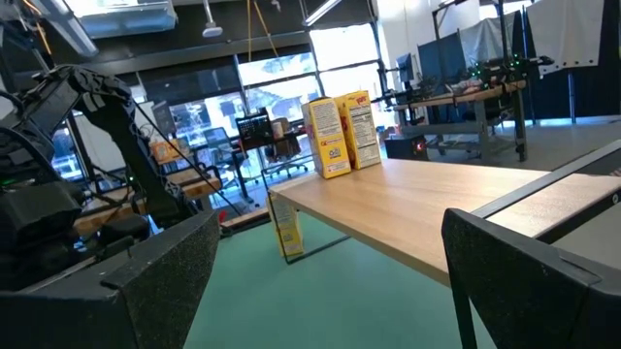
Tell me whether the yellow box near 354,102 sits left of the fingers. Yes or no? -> no
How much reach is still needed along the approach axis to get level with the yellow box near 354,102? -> roughly 41.5 cm
